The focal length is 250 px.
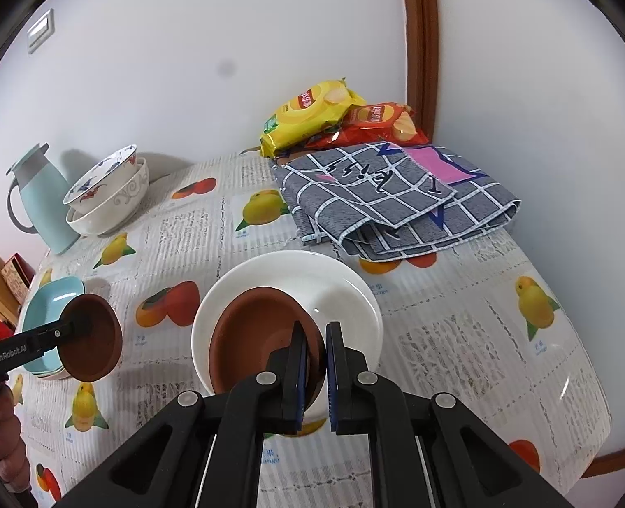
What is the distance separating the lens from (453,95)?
0.394m

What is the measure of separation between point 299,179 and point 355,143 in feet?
0.556

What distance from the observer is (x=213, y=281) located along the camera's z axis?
0.251 metres

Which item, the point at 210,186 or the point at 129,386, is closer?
the point at 129,386

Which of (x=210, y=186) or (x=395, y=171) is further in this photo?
(x=210, y=186)

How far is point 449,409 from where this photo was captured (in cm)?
5.7

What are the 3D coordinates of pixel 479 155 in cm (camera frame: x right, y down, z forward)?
(32.8, -19.8, 39.4)

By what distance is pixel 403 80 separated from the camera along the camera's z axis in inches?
18.27

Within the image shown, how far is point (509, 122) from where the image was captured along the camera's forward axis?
0.941 feet

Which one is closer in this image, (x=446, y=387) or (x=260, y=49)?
(x=446, y=387)

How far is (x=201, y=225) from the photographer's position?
0.319 metres

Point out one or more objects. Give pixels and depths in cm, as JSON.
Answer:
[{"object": "white bowl", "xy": [340, 297], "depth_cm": 17.6}, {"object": "folded checked cloth", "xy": [394, 198], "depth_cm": 26.6}]

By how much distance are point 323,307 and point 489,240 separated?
0.215 meters

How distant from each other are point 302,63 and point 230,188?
300mm

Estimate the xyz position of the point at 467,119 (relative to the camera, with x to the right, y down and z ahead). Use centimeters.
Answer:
(30.9, -27.5, 38.9)

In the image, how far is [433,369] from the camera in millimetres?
167

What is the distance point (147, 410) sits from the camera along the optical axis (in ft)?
0.521

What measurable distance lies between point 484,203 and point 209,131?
50.2 centimetres
